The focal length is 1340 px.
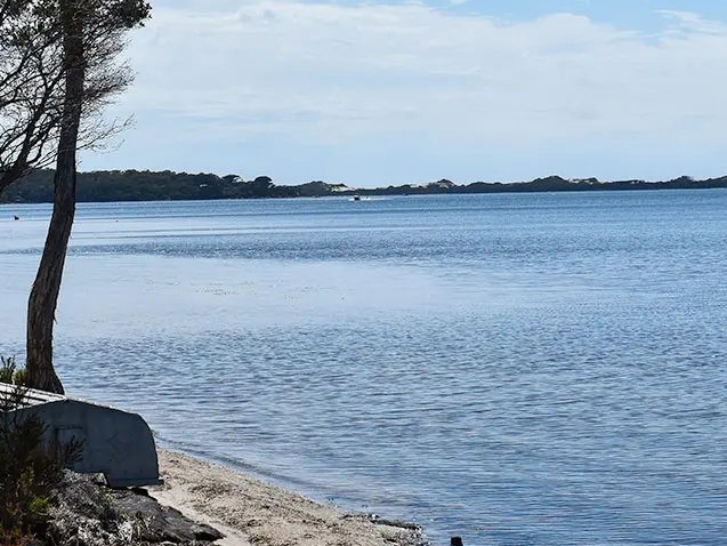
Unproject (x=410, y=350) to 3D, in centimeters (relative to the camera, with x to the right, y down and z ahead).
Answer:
(106, 174, 3053)

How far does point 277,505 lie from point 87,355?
16.9m

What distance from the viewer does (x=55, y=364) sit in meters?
28.7

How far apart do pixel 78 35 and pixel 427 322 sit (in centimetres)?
2470

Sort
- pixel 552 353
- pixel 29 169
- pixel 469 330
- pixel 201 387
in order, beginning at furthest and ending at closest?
1. pixel 469 330
2. pixel 552 353
3. pixel 201 387
4. pixel 29 169

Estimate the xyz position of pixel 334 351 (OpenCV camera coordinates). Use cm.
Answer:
(-64, 176, 3045)

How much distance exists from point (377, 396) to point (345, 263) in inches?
1877

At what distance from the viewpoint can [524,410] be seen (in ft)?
70.5

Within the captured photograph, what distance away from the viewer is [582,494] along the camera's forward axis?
49.6 feet

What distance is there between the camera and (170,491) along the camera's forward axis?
13.9 meters

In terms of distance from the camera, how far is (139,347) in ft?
103

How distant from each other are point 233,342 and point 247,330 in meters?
2.81

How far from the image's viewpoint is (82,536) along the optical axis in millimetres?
9893

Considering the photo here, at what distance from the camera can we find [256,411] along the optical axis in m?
21.8

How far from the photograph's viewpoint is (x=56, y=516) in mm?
9937

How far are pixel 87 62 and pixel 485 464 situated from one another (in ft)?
23.4

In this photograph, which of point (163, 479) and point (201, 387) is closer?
point (163, 479)

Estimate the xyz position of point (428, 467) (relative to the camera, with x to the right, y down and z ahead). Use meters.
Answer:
(0.81, 2.42, 16.85)

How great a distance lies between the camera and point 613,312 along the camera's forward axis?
39.8 metres

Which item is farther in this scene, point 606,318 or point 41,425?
point 606,318

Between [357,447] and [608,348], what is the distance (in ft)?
43.0

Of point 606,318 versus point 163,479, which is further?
point 606,318

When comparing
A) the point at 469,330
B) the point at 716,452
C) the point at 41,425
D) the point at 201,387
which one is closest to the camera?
the point at 41,425
